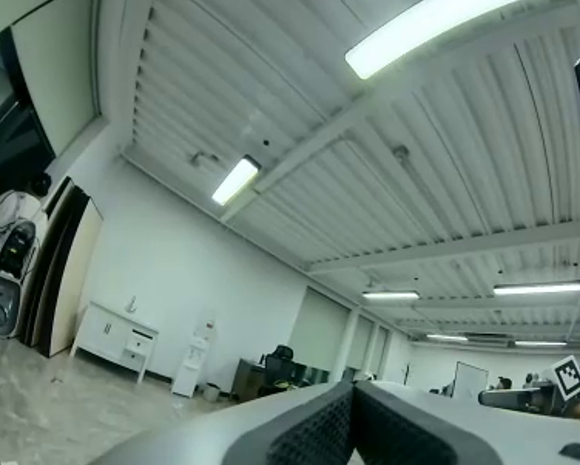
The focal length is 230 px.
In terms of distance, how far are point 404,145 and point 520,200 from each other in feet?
4.260

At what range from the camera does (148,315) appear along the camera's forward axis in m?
3.505

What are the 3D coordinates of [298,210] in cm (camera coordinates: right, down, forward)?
(12.0, -32.1, 348.7)

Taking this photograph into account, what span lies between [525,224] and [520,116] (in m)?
1.326

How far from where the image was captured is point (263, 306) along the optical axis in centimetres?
454.3

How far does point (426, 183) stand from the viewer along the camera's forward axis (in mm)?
2057

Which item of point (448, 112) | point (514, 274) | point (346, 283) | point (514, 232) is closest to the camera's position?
point (448, 112)

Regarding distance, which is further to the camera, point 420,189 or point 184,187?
point 184,187

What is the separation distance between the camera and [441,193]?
2042 mm

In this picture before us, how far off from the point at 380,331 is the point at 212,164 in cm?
541.2

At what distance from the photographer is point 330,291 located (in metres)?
5.490

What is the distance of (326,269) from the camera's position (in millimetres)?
4501

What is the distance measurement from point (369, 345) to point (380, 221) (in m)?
4.048

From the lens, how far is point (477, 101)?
4.053 feet

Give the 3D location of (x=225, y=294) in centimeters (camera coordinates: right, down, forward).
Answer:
(-119.8, 109.7, 424.0)

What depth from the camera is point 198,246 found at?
420.1 centimetres

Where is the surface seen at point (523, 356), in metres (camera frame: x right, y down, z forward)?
(5.349, 2.817, 3.153)

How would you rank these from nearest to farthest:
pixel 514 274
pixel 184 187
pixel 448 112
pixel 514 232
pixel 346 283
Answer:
1. pixel 448 112
2. pixel 514 232
3. pixel 514 274
4. pixel 184 187
5. pixel 346 283

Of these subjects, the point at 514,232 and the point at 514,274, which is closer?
the point at 514,232

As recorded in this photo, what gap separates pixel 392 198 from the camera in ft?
7.975

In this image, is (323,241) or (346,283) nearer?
(323,241)

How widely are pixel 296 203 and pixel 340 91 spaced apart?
5.787ft

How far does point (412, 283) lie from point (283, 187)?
298.6 centimetres
